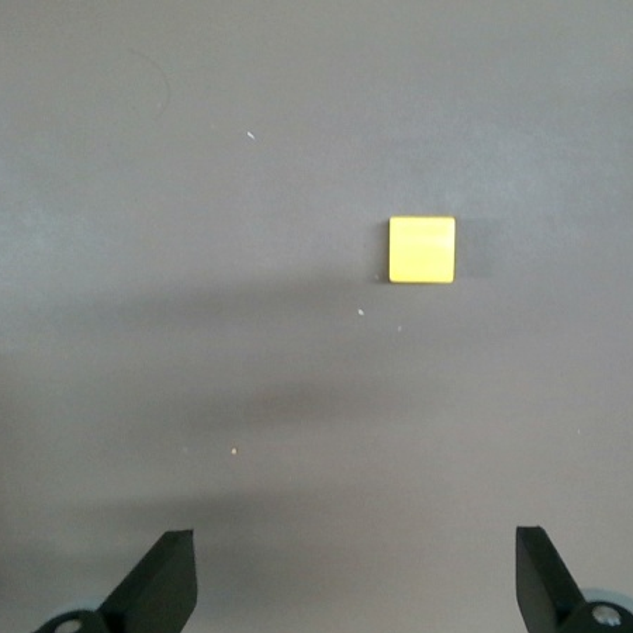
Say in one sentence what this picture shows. A yellow block sits on a plain grey surface, with two black gripper fingers reaching in from the bottom edge.
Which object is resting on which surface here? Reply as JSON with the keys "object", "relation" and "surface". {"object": "yellow block", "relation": "on", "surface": "grey surface"}
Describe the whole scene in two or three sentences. The camera looks down at a mostly bare grey surface with soft shadows and a few tiny pale specks on it. A single yellow block lies right of the middle, in the upper half. The dark fingers of a gripper are visible in the two bottom corners.
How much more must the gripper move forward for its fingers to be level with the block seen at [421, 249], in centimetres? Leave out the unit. 26.5
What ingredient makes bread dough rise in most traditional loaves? Yeast
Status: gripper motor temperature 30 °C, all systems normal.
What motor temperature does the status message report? 30 °C
